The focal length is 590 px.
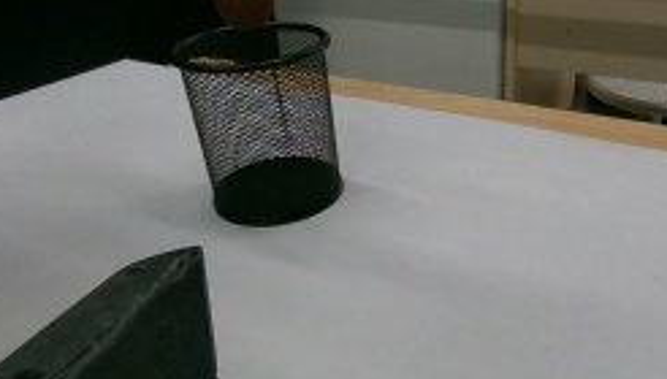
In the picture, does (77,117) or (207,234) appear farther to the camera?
(77,117)

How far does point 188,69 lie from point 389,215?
0.14 m

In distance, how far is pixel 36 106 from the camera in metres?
0.61

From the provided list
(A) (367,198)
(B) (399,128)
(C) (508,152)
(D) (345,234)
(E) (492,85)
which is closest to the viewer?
(D) (345,234)

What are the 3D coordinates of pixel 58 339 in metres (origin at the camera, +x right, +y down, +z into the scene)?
(-0.030, 0.017, 0.069)

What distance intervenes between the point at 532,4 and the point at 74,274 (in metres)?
1.36

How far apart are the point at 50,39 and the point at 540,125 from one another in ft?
2.83

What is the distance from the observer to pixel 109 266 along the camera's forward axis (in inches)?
13.55

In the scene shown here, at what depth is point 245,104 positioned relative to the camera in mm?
325

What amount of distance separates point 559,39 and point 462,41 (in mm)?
258

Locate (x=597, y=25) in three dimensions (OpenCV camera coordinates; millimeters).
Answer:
(632, -394, 1356)

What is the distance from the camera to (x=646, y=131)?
0.46 metres

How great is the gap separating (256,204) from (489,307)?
0.15 m

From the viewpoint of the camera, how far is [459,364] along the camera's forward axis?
240mm

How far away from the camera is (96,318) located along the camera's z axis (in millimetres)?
73

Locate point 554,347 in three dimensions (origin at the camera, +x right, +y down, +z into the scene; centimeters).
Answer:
(9.5, 6.8, 23.9)

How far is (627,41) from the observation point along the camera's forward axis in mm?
1327

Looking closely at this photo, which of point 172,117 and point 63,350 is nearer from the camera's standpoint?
point 63,350

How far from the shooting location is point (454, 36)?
5.164 feet

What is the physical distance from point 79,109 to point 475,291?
0.45 metres

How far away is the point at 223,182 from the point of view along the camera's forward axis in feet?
1.18

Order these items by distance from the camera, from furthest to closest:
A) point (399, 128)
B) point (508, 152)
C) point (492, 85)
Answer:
point (492, 85) > point (399, 128) > point (508, 152)

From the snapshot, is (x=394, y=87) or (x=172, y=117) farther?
(x=394, y=87)
